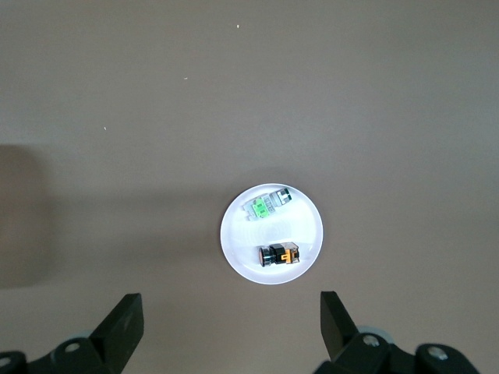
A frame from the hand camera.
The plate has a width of 18.4 cm.
